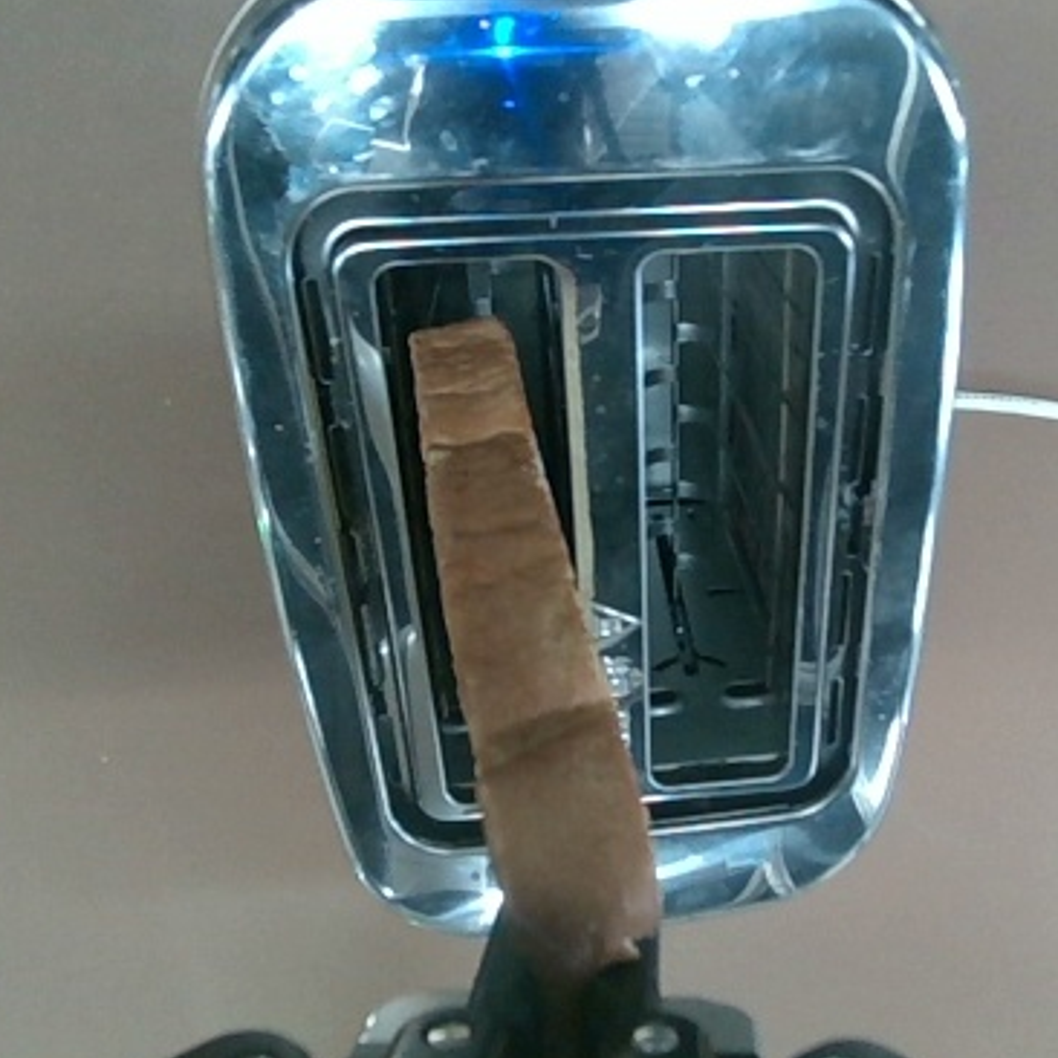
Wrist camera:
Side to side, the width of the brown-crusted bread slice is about 2.0 centimetres.
